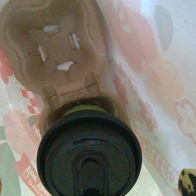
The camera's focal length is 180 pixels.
**Question:** What's the forward offset of the brown pulp carrier at pixel <54, 59> from the fingertips along the tool axis?
**Answer:** 17 centimeters

**Question:** Which horizontal and vertical shift centers the end effector on the brown pulp carrier at pixel <54, 59>?
**Answer:** Left 4 centimeters, up 3 centimeters

**Question:** How much space is there between your fingertips and the takeout coffee at pixel <89, 162>?
**Answer:** 4 centimeters

